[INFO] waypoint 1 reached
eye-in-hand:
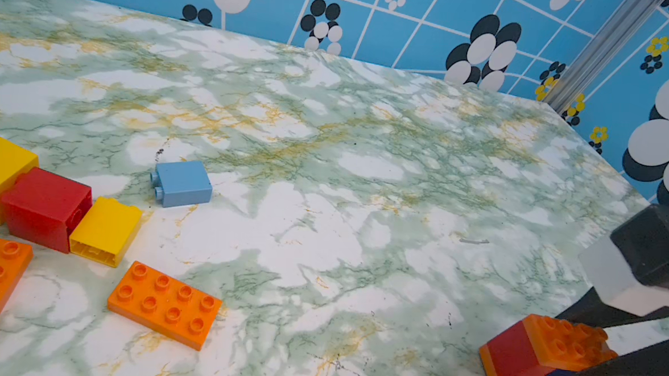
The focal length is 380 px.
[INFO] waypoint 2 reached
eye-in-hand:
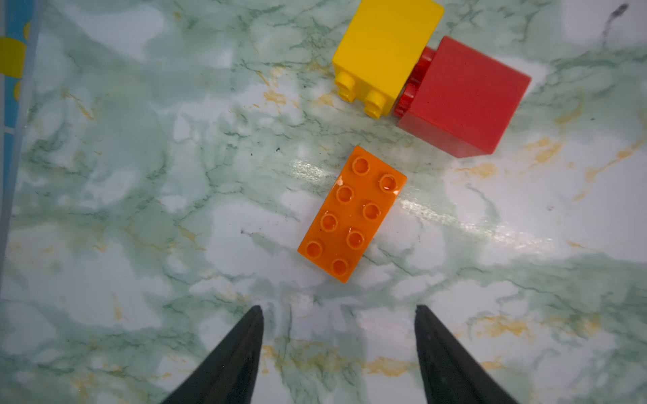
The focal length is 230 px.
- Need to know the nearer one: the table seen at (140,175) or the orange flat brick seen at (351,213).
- The orange flat brick
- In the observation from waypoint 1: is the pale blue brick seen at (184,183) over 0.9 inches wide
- Yes
